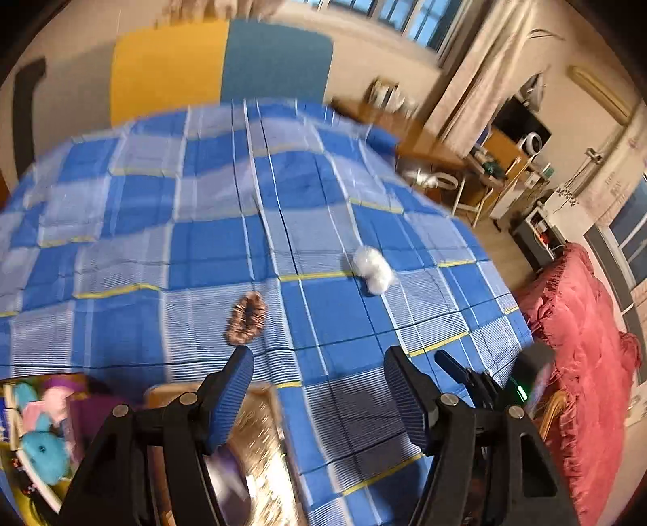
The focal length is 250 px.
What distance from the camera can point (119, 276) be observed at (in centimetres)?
28.3

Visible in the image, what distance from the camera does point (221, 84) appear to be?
554 millimetres

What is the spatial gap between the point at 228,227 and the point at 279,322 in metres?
0.190

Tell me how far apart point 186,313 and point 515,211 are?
10.327 ft

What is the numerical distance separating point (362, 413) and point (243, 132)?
0.642 meters

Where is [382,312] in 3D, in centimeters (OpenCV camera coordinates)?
(10.4, 4.8, 38.9)

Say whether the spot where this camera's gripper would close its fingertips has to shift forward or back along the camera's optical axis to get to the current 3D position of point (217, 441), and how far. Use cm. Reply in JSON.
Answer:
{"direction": "back", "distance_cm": 6.0}

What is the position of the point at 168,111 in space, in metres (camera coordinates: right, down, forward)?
(-0.445, -0.508, 0.508)

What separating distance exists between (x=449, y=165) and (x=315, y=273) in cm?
92.8

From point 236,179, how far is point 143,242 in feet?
0.775

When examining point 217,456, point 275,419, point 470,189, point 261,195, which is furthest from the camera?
point 470,189

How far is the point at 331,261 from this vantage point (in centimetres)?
41.6

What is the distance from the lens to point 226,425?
0.268ft

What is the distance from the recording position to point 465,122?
1066mm

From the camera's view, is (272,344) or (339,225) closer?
(272,344)

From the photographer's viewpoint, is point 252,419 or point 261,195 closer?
point 252,419

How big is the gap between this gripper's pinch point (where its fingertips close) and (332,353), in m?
0.209

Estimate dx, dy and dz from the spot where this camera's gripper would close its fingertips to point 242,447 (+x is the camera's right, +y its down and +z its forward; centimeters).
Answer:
(-5.6, 8.8, 2.0)

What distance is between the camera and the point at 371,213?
19.19 inches

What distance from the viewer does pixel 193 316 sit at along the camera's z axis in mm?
297

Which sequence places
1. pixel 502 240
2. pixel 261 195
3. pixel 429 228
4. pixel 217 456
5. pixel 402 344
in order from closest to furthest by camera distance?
pixel 217 456, pixel 402 344, pixel 261 195, pixel 429 228, pixel 502 240

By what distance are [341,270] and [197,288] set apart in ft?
0.750

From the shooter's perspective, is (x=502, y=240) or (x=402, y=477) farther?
(x=502, y=240)

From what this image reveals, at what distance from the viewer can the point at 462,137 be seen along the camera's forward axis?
1148 millimetres

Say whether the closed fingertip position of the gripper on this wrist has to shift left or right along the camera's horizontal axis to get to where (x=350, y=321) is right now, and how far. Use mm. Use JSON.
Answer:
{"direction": "right", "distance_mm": 49}

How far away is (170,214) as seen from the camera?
1.341 feet

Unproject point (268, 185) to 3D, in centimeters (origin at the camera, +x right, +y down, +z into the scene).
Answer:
(-10.2, -20.1, 48.0)
